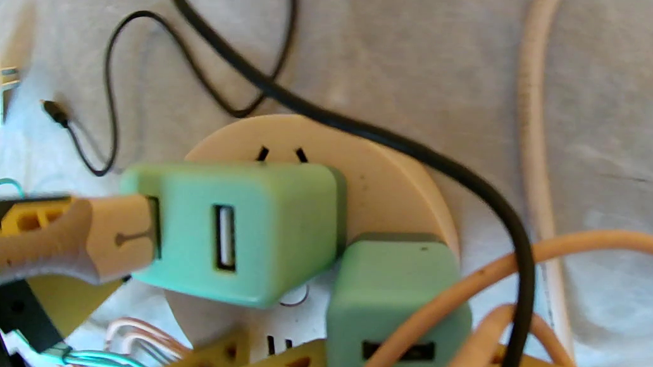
Prompt: Which is horizontally closer to the image's right edge, the round beige socket near (393, 196) or the tan USB connector near (59, 241)?
(A) the round beige socket
(B) the tan USB connector
Response: A

Prompt: If this picture were projected onto a translucent screen, which side would the tan USB connector near (59, 241) be on for someone watching from behind it: right or left?
(A) right
(B) left
Response: A

